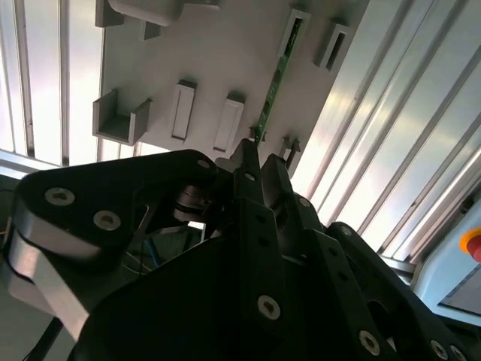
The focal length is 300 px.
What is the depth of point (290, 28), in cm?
23.1
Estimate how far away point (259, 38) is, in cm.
25.4
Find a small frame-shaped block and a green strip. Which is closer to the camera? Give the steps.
Small frame-shaped block: pixel (116, 127), depth ≈ 28.2 cm
Green strip: pixel (282, 63), depth ≈ 25.0 cm
Depths: 25.0 < 28.2
Answer: green strip
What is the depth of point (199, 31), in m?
0.254
